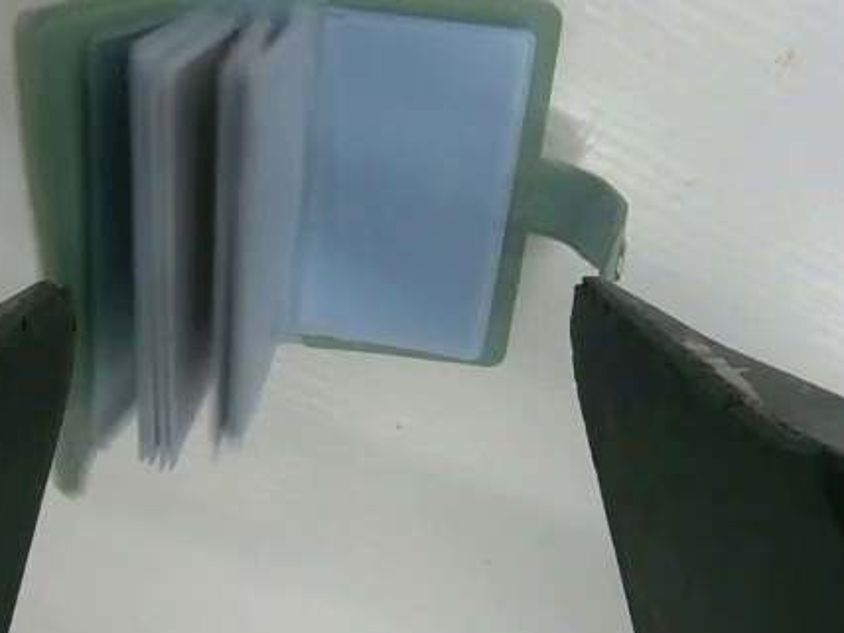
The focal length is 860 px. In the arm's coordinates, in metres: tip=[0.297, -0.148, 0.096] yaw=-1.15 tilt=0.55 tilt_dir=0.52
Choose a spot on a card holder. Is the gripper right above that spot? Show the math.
Card holder: at (290, 174)
Spot straight below the gripper: (342, 160)
Error right in the image ≈ -0.012 m
Error up in the image ≈ 0.001 m
Image right, in the arm's axes = (cos(yaw), sin(yaw)) = (cos(-1.15), sin(-1.15)) = (0.408, -0.913)
Image up, in the arm's axes = (-sin(yaw), cos(yaw)) = (0.913, 0.408)
Move = error right × image right + error up × image up = -0.012 × (0.408, -0.913) + 0.001 × (0.913, 0.408) = (-0.004, 0.011) m
Goal = tip + move = (0.297, -0.148) + (-0.004, 0.011) = (0.293, -0.137) m
Distance to move = √((-0.004)² + 0.011²) = 0.012 m
Lined up (within 0.02 m)? 0.012 < 0.02, so yes
